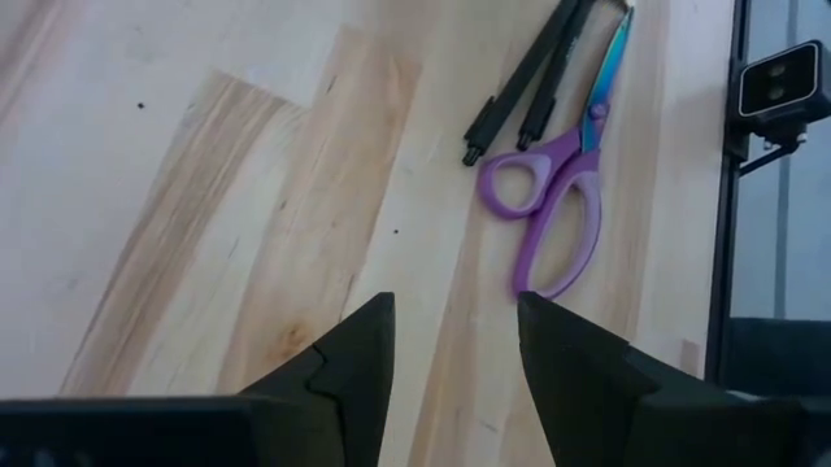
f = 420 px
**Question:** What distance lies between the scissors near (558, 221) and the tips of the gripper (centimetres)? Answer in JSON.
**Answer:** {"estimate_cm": 14.3}

